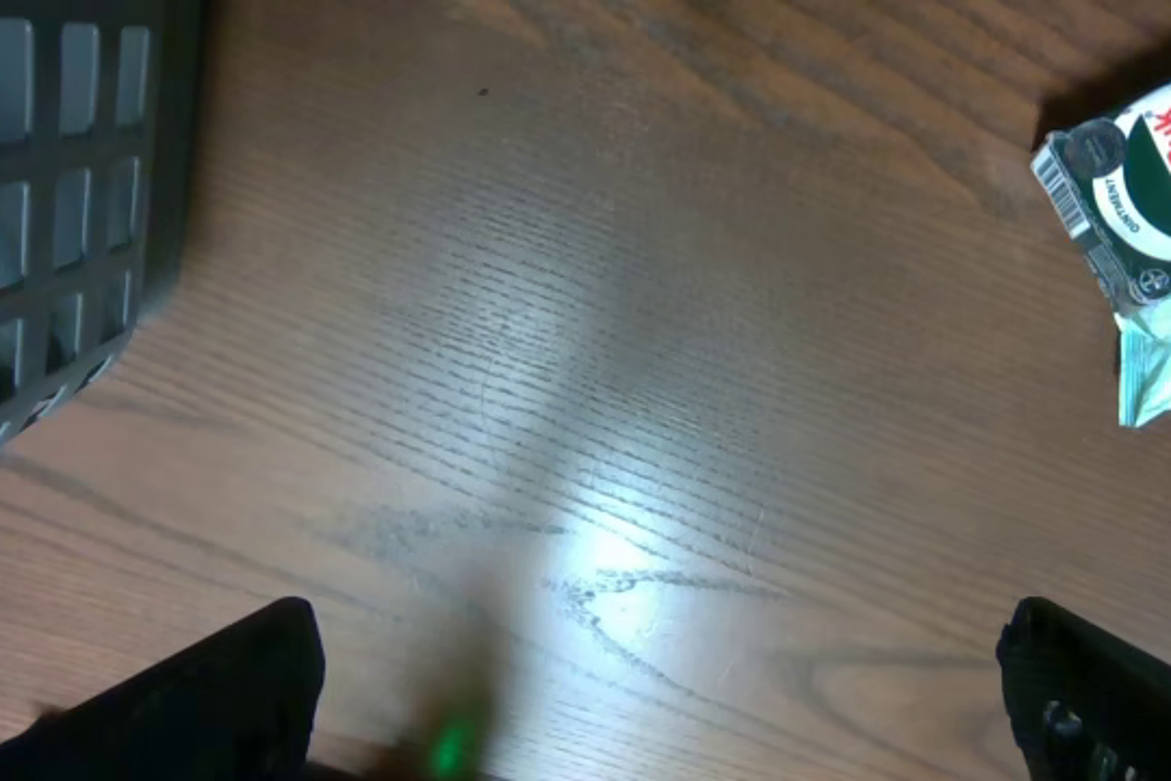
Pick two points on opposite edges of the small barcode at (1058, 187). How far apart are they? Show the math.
Actual size ≈ 2.9 cm
Opposite edges: (1040, 154), (1081, 230)
Apparent size = √((1081 − 1040)² + (230 − 154)²) = 86 px
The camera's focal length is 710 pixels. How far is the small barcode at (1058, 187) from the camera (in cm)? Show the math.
Depth = focal length × actual size ÷ apparent size = 710 × 2.9 ÷ 86 = 23.9 cm
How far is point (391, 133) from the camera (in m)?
0.248
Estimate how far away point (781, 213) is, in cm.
25.5
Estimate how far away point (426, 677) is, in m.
0.344
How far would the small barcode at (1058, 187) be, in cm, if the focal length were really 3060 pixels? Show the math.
Depth = focal length × actual size ÷ apparent size = 3060 × 2.9 ÷ 86 = 103.2 cm
